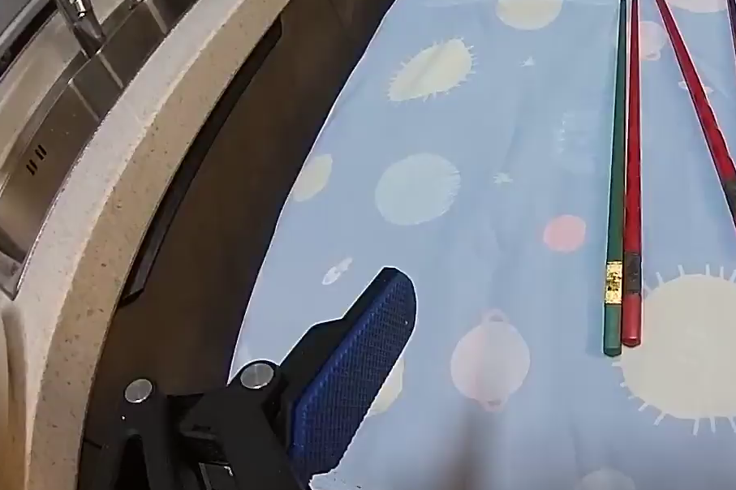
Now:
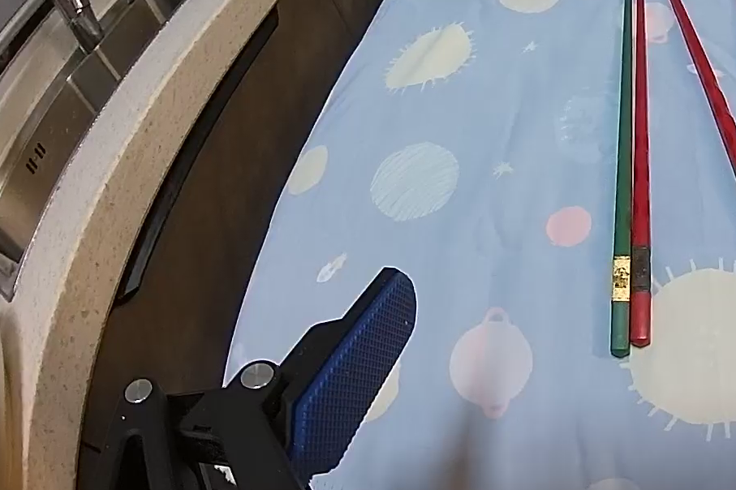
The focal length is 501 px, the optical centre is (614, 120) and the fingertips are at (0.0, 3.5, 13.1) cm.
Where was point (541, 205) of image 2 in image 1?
[538, 213]
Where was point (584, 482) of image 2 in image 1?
[578, 473]
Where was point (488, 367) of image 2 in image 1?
[488, 366]
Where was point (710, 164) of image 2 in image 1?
[698, 175]
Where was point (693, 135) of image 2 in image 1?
[682, 148]
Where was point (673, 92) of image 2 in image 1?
[665, 107]
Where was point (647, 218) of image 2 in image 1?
[639, 226]
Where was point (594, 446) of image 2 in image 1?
[587, 439]
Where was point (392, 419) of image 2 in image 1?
[393, 416]
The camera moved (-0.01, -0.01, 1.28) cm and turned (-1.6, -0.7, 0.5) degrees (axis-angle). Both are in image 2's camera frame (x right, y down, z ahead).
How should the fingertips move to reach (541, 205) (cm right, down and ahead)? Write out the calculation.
In image 1: (538, 213)
Lens distortion: small
Without the rotation = (538, 213) rotated by (1.6, 0.7, -0.5) degrees = (545, 199)
Shift in y = 199 - 205 = -6 px, too small to triangulate
Depth by eye ≈ 21.8 cm
Right of the camera = (x - centre x) × depth / focal length = (541 - 614) × 21.8 / 501 = -3.2 cm
Down from the camera = (y - centre y) × depth / focal length = (205 - 120) × 21.8 / 501 = 3.7 cm
From the fingertips = (right, down, depth) - fingertips = (-3.2, 3.7, 21.8) - (0.0, 3.5, 13.1) = (-3.2, 0.2, 8.7) cm
Between the fingers? no
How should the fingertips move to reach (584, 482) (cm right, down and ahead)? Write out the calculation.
In image 1: (578, 473)
Lens distortion: significant, but it mostly cancels in the depth
Without the rotation = (578, 473) rotated by (1.6, 0.7, -0.5) degrees = (588, 452)
Shift in y = 452 - 482 = -30 px
Pixels from centre = 452 - 120 = 332 px
Depth = (focal length × move down - pixels from centre × move ahead) / shift = (501 × (-0.01) - 332 × 1.28) / (-30) = (-5.01 - 424.96) / (-30) = -429.97 / (-30) = 14.3 cm
Right of the camera ≈ -1.1 cm
Down from the camera ≈ 12.8 cm
From the fingertips = (right, down, depth) - fingertips = (-1.1, 12.8, 14.3) - (0.0, 3.5, 13.1) = (-1.1, 9.3, 1.2) cm
Between the fingers? no
